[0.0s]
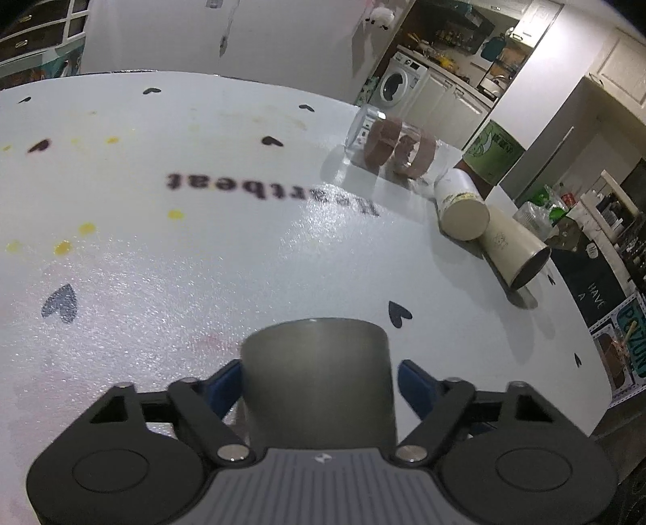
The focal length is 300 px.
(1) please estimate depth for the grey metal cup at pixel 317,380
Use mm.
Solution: about 108 mm
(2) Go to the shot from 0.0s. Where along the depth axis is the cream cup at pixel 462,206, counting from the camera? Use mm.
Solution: about 316 mm
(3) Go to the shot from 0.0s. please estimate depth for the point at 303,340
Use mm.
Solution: about 115 mm
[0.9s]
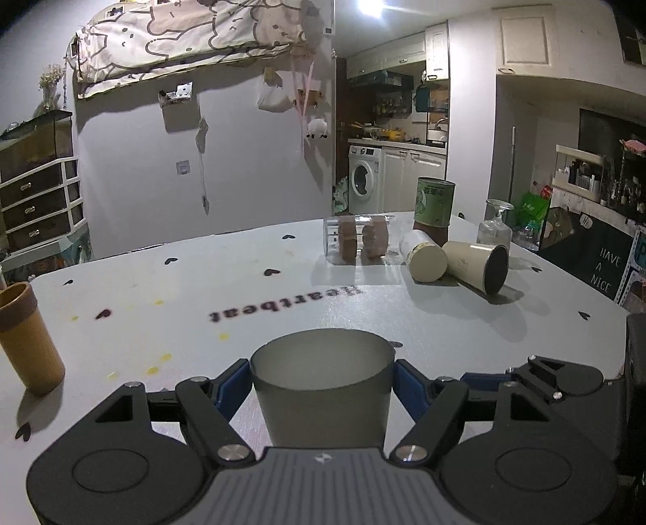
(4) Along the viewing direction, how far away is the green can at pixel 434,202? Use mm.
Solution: about 498 mm
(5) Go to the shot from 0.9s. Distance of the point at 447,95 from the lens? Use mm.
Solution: about 1953 mm
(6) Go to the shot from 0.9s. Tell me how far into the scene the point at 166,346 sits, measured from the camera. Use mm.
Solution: about 322 mm
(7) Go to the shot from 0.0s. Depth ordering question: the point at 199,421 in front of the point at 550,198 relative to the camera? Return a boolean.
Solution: true
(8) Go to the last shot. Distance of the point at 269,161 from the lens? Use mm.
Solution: about 1174 mm
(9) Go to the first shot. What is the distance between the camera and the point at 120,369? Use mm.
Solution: about 136 mm
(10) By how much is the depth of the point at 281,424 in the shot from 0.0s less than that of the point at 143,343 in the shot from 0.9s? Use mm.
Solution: 217 mm
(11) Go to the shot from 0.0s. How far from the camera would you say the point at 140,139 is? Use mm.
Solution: about 245 mm
